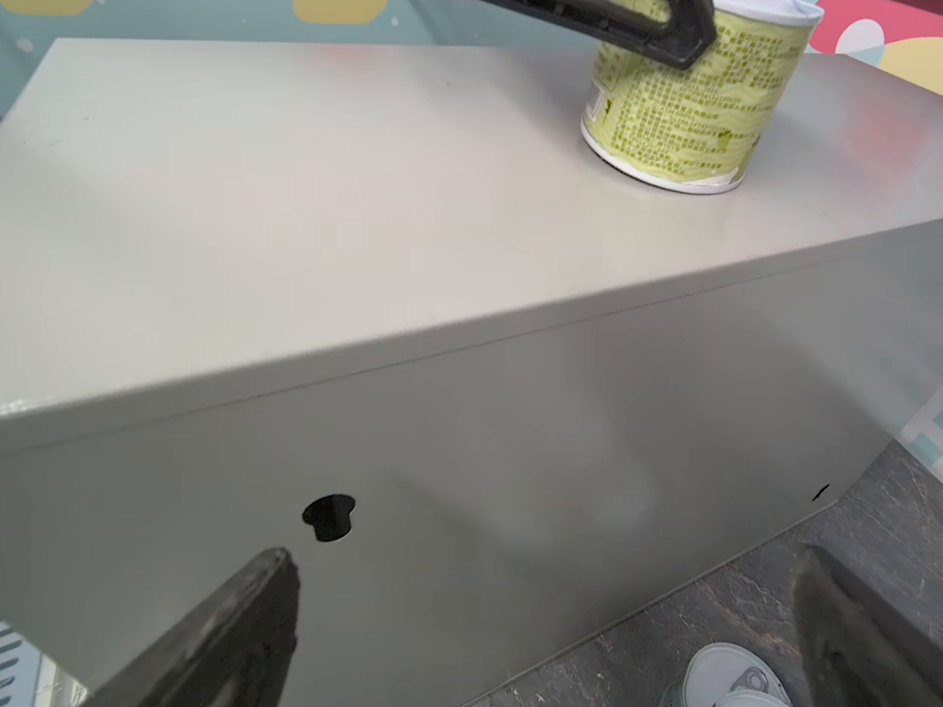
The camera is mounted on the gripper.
Taken left-right from the claw, the green-labelled round can at pixel column 672, row 125 is located 4.9cm right.
To bring the jaws onto the green-labelled round can at pixel column 672, row 125 vertically in the wrist view, the gripper should travel 5.6cm up.
The camera's distance to the green-labelled round can at pixel column 672, row 125 comes out to 18.3cm.
